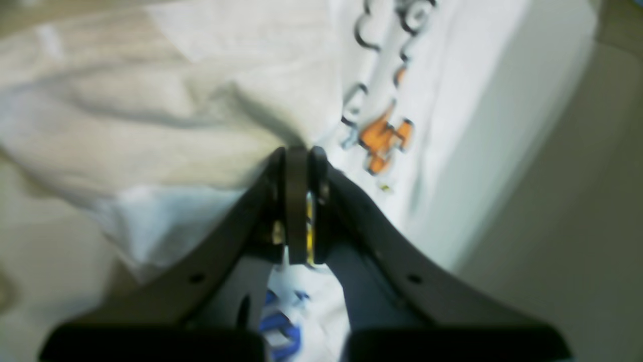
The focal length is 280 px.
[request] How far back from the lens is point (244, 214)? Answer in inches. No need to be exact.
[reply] Point (244, 214) lies at roughly 3 inches from the camera.
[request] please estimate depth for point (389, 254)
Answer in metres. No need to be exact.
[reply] Along the camera's viewing axis, point (389, 254) is 0.07 metres out.
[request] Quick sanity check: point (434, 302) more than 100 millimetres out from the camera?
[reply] No
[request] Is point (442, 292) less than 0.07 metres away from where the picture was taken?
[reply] Yes
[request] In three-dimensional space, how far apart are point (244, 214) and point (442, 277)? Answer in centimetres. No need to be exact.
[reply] The distance of point (244, 214) from point (442, 277) is about 6 centimetres.
